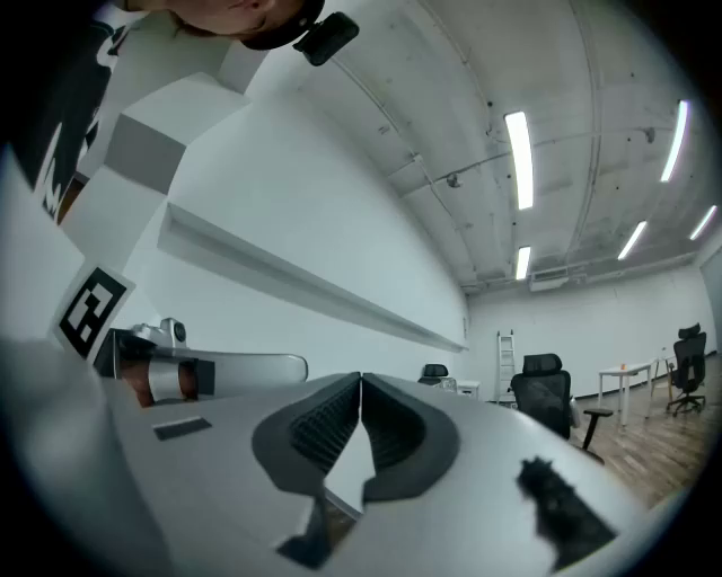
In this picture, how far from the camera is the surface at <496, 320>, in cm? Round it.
About 366cm from the camera.
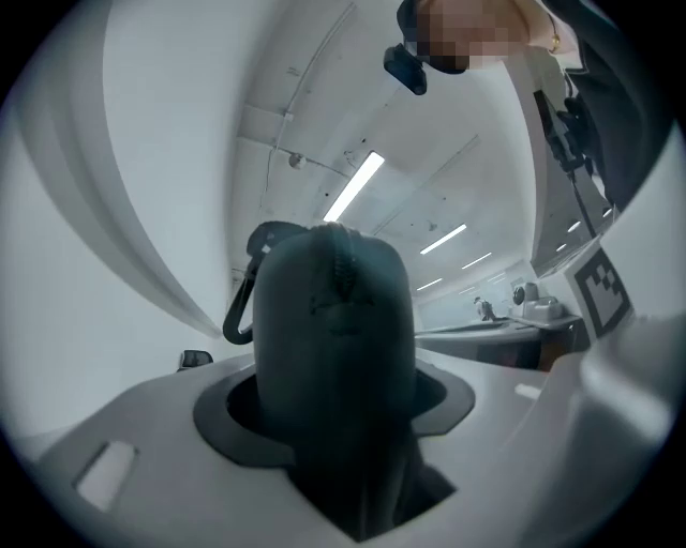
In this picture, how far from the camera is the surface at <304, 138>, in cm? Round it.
About 163cm from the camera.
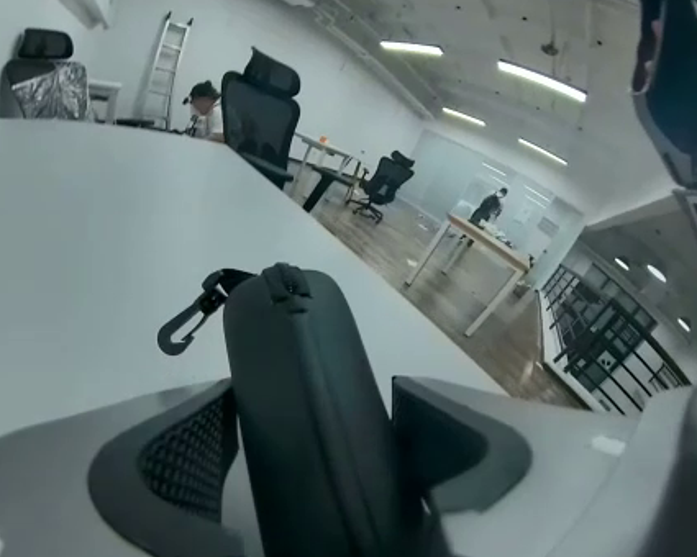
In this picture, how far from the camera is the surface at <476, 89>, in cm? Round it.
About 402cm from the camera.
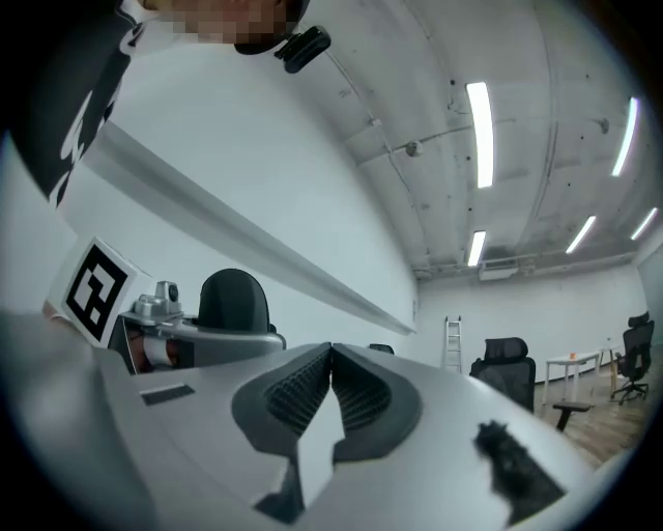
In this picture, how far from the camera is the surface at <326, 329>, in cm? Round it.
About 118cm from the camera.
